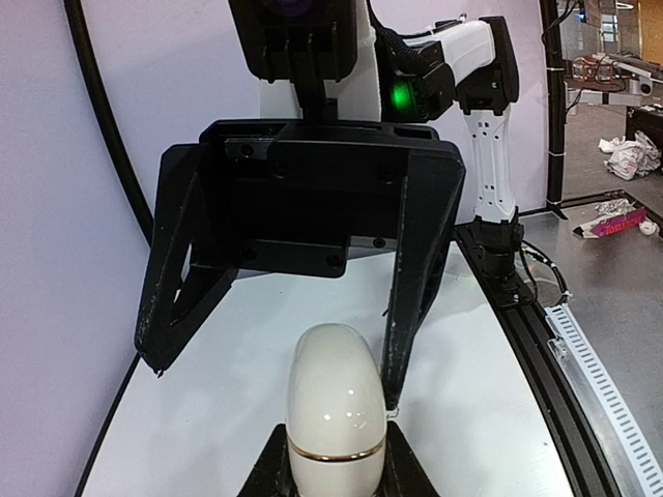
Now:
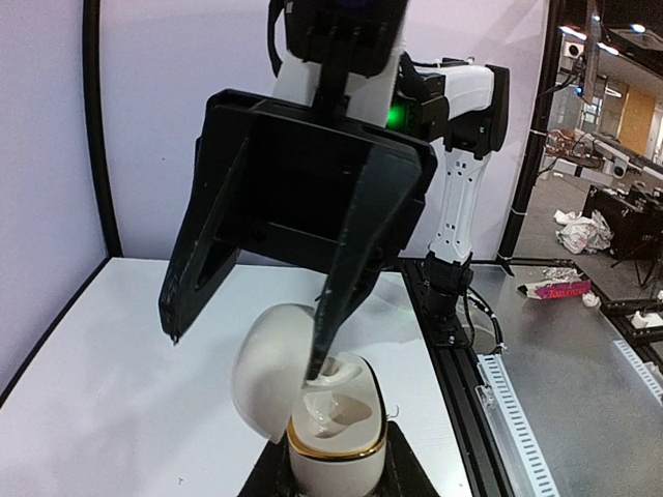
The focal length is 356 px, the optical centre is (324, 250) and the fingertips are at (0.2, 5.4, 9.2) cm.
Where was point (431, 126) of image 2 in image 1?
[439, 97]
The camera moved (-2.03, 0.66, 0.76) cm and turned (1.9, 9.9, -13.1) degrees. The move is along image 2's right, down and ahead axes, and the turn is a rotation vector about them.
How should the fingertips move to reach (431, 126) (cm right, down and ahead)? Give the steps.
Match in image 1: (439, 97)
Lens distortion: too large to triangulate
Estimated depth ≈ 25.3 cm
Right of the camera ≈ 8.2 cm
Down from the camera ≈ -9.4 cm
Offset = (right, down, depth) - fingertips = (8.2, -9.4, 25.3) - (0.2, 5.4, 9.2) = (8.0, -14.8, 16.1) cm
Would closing now pinch that exact spot? no
